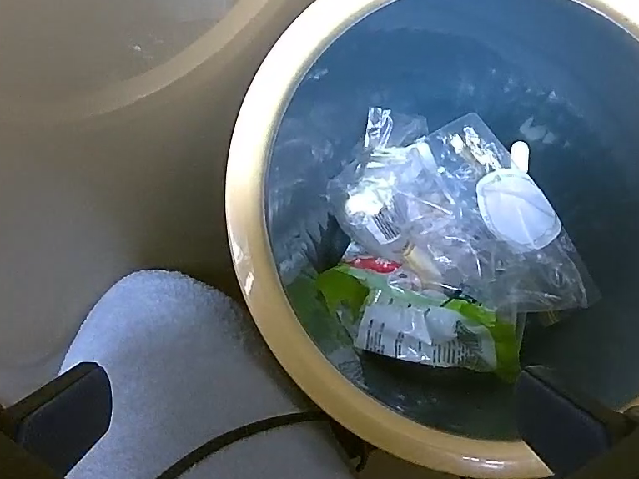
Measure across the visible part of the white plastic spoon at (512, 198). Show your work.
True size ≈ 6.6 cm
Edge pixels: (500, 169), (533, 250)
Apparent size = √((533 − 500)² + (250 − 169)²) = 87 px
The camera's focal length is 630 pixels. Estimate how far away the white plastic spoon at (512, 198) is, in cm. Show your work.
Distance from the camera = focal length × true size ÷ apparent size = 630 × 6.6 ÷ 87 = 47.8 cm
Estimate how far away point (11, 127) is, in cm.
18.9
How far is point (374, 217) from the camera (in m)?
0.466
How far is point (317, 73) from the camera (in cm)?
33.7
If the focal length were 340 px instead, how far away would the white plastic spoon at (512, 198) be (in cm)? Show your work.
Distance from the camera = focal length × true size ÷ apparent size = 340 × 6.6 ÷ 87 = 25.8 cm
